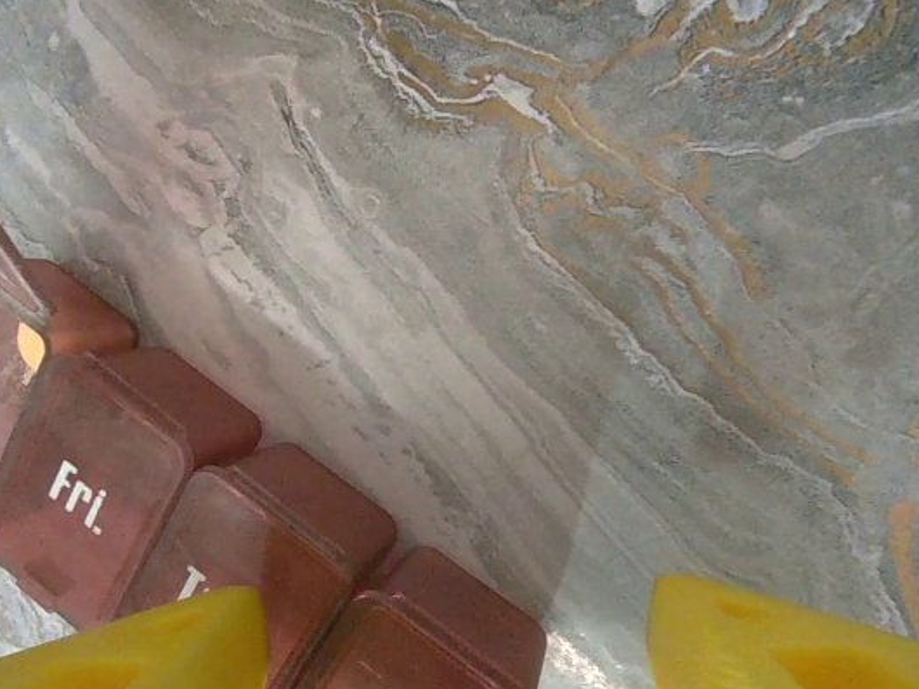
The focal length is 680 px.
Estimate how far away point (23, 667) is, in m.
0.069
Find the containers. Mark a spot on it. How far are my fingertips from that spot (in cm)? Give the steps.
Where the fingertips would meet: pixel (457, 613), depth ~ 9.3 cm
Containers: pixel (241, 538), depth ~ 9.4 cm
Ahead = object depth - fingertip depth = 9.4 - 9.3 = 0.1 cm
Right of the fingertips ~ -3.0 cm
Down from the fingertips ~ -1.0 cm
Total distance = sqrt(ahead**2 + right**2 + down**2) = sqrt(0.1**2 + (-3.0)**2 + (-1.0)**2) = 3.2 cm
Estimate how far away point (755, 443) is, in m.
0.095
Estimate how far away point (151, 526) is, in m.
0.098
